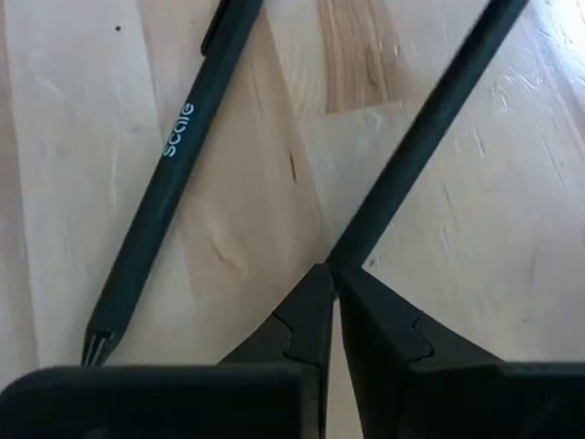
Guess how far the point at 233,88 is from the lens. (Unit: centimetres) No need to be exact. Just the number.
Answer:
13
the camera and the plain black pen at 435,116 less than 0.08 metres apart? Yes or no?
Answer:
No
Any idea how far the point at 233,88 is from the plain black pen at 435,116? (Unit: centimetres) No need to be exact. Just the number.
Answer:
7
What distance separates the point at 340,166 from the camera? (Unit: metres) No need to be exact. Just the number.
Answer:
0.13
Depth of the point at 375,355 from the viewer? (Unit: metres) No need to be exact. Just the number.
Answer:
0.07
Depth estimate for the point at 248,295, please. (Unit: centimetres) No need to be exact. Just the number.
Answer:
12
